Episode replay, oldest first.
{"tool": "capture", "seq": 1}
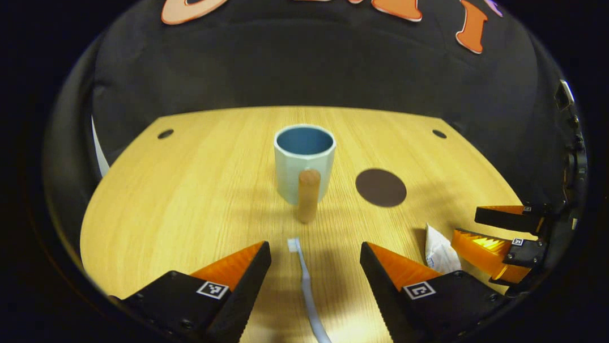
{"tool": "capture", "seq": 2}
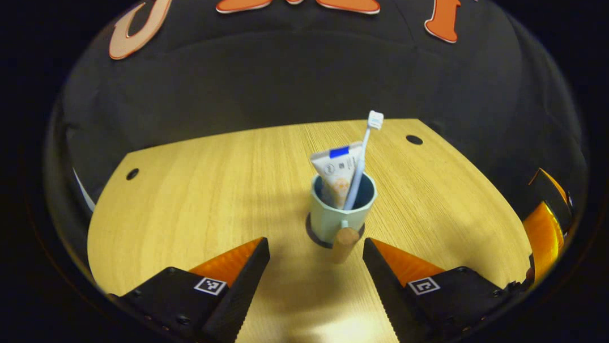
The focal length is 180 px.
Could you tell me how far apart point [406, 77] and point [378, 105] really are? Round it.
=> Roughly 14 centimetres
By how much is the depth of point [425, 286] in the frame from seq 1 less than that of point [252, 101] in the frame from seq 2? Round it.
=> 37 centimetres
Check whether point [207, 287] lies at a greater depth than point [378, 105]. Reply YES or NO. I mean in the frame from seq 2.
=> NO
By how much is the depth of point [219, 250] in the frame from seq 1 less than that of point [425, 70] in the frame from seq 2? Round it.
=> 19 centimetres
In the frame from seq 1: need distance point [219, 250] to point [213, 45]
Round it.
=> Roughly 61 centimetres
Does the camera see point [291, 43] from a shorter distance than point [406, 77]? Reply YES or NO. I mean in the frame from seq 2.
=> YES
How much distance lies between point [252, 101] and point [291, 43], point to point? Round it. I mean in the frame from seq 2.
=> Roughly 19 centimetres
